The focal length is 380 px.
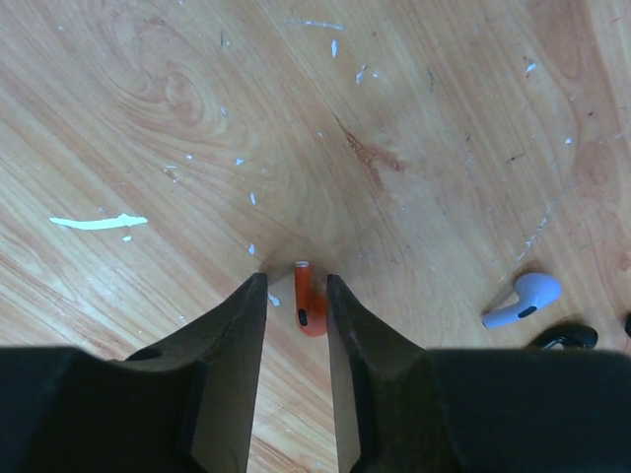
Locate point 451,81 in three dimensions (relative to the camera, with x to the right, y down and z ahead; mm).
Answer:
(42, -46, 115)

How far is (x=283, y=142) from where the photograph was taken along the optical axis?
123 mm

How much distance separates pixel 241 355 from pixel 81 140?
0.285 ft

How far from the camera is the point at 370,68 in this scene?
0.112 meters

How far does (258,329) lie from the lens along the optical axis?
0.405 feet

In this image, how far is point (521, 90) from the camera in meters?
0.116

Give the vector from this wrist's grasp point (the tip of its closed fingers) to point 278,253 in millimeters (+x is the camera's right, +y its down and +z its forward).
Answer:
(-6, -12, -3)

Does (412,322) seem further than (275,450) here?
No

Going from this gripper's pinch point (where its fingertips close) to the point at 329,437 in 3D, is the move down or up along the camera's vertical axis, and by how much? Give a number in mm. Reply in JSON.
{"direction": "down", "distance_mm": 93}

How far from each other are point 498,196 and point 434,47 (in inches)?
2.24

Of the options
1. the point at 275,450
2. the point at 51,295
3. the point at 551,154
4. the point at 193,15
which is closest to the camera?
the point at 193,15

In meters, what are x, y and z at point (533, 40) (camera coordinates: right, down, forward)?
(0.064, -0.056, 0.109)

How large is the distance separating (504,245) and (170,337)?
0.123 meters

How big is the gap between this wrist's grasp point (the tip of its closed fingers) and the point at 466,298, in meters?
0.072

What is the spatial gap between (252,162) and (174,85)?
0.107 ft

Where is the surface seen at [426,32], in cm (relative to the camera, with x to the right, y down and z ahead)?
(3.2, -5.7, 10.8)

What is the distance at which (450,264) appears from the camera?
15.0 cm

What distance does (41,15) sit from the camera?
0.103 m

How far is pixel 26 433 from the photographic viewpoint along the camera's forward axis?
3.0 cm

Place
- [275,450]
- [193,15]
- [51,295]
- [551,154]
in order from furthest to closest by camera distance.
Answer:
[275,450] > [51,295] > [551,154] > [193,15]

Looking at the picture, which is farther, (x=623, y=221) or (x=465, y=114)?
(x=623, y=221)

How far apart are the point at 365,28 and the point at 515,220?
8.6cm

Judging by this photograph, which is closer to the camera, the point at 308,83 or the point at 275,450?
the point at 308,83

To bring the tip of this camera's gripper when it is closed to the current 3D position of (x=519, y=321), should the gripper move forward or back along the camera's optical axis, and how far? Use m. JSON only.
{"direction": "forward", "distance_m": 0.019}

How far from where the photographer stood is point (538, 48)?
0.110 metres

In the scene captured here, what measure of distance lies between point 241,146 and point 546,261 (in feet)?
0.411

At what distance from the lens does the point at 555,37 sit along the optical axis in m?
0.109
